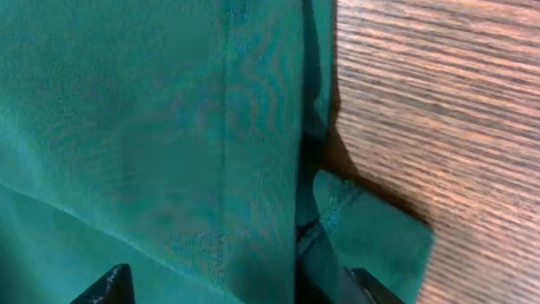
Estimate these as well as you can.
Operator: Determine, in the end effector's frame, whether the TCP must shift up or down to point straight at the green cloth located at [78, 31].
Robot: up
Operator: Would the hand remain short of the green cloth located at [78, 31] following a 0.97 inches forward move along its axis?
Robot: yes
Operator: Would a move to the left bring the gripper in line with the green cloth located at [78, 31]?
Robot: yes
